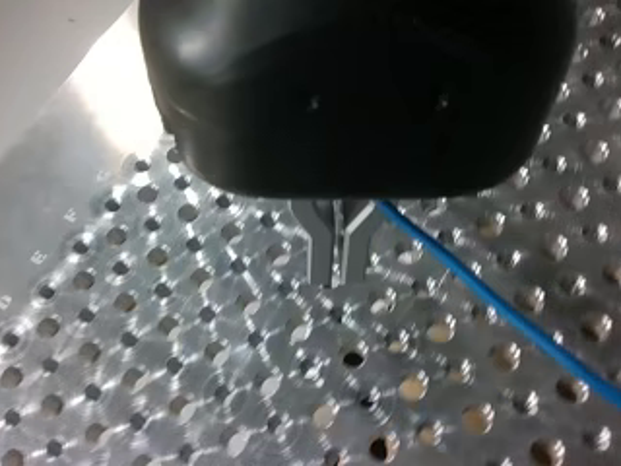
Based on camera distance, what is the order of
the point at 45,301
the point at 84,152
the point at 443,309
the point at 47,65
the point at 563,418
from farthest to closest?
the point at 47,65 > the point at 84,152 > the point at 45,301 > the point at 443,309 > the point at 563,418

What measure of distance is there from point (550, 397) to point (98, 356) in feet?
0.47

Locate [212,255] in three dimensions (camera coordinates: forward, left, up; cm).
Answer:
(21.0, 3.5, -0.8)

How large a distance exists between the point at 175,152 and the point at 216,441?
4.50 inches

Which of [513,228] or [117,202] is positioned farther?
[117,202]

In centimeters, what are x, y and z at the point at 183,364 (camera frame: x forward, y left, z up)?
(19.2, 4.2, -4.3)

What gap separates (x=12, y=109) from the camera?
26.2 cm

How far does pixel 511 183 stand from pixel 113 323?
145 millimetres

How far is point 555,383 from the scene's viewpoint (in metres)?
0.17

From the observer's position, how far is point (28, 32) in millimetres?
284

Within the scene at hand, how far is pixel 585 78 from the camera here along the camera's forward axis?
0.729 feet

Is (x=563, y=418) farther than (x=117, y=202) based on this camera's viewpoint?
No

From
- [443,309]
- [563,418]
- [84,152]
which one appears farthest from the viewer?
[84,152]

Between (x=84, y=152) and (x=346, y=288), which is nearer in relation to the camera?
(x=346, y=288)

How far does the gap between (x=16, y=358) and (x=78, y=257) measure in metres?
0.04

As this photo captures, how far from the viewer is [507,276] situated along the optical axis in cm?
19.1

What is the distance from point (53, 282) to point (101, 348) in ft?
0.12

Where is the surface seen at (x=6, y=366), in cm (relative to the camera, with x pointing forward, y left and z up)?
(20.1, 10.5, -4.6)

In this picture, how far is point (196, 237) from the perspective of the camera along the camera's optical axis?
0.21 meters

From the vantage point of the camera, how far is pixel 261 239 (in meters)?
0.21

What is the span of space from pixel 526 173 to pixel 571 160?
16 millimetres

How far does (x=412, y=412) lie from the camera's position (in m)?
0.17

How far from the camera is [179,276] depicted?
0.682 feet
